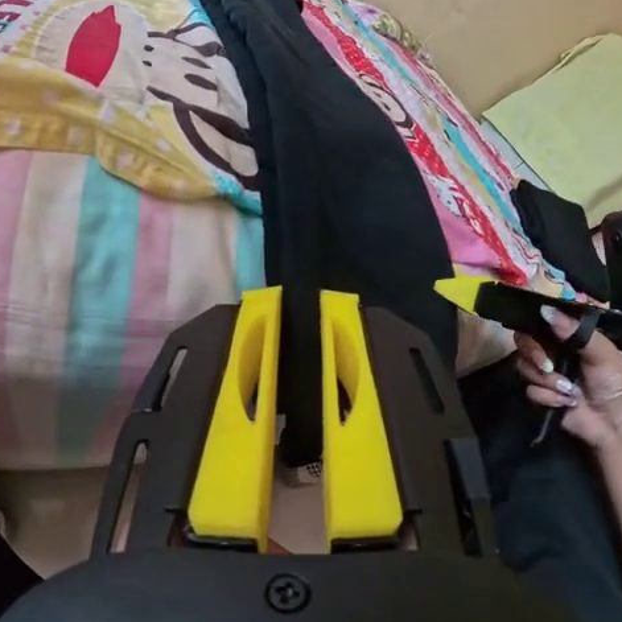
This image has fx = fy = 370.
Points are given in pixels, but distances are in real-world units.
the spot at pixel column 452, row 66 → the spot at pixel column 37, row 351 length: 2.455 m
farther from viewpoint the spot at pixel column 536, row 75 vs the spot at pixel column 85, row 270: The spot at pixel column 536, row 75
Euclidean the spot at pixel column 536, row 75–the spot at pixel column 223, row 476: 2.989 m
